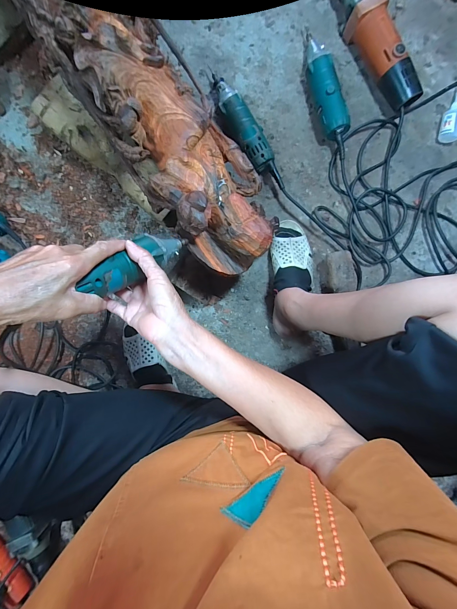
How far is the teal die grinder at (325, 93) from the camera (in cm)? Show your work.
Edges: (308, 35), (338, 136)
Physical size ≈ 21.2 cm
Apparent size = √((338 − 308)² + (136 − 35)²) = 105 px
Focal length ≈ 270 px
Distance = focal length × physical size ÷ apparent size = 270 × 21.2 ÷ 105 = 54.5 cm
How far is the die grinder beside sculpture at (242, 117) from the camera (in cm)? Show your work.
Edges: (212, 73), (269, 166)
Physical size ≈ 22.5 cm
Apparent size = √((269 − 212)² + (166 − 73)²) = 109 px
Distance = focal length × physical size ÷ apparent size = 270 × 22.5 ÷ 109 = 55.7 cm
